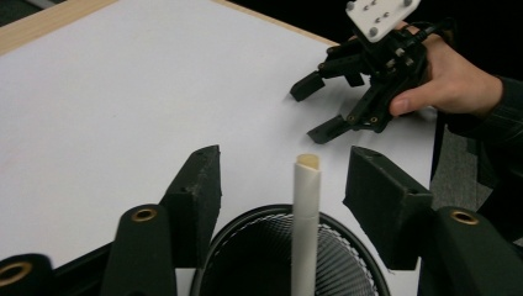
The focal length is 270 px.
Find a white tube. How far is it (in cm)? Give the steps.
Position in the image: (306, 206)
Endpoints: (293, 224), (318, 225)
Span in the image = √((318 − 293)² + (225 − 224)²) = 25 px
Physical span ≈ 1.2 cm
Distance = focal length × physical span / span in the image = 270 × 1.2 / 25 = 13.0 cm
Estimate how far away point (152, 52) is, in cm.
35.9
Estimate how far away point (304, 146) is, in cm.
29.6
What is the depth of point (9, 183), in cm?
23.1
